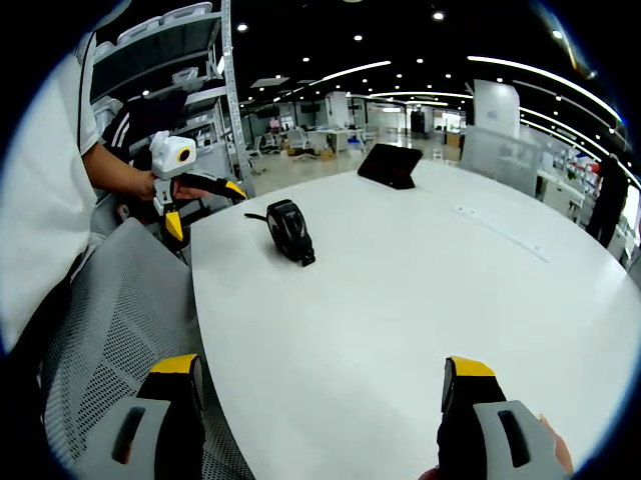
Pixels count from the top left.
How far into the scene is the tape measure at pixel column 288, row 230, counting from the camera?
Approximately 31.6 centimetres.
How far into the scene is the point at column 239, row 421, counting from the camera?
Approximately 13.9 centimetres.
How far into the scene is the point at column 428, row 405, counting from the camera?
Approximately 13.7 centimetres.
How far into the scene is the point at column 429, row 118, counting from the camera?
Approximately 449.1 centimetres.
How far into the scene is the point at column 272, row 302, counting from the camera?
Approximately 26.2 centimetres.
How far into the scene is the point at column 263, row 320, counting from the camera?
Approximately 24.0 centimetres.
